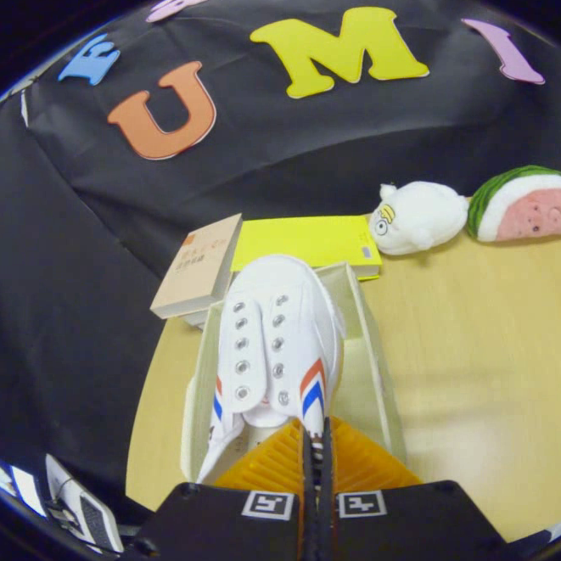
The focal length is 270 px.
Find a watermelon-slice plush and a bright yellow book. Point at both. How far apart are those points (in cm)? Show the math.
Watermelon-slice plush: at (530, 204), depth ≈ 34.2 cm
Bright yellow book: at (311, 240), depth ≈ 50.1 cm
Offset across the image ≈ 39.8 cm
Depth offset = 50.1 − 34.2 = 15.9 cm
Straight-line distance = √(offset across the image² + depth offset²) = √(39.8² + 15.9²) = 42.9 cm
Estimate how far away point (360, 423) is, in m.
0.314
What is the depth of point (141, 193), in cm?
61.2
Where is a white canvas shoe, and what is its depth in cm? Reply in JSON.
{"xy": [270, 350], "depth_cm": 14.5}
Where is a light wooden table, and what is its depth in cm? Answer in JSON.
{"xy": [531, 350], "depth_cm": 29.7}
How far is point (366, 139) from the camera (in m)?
0.535
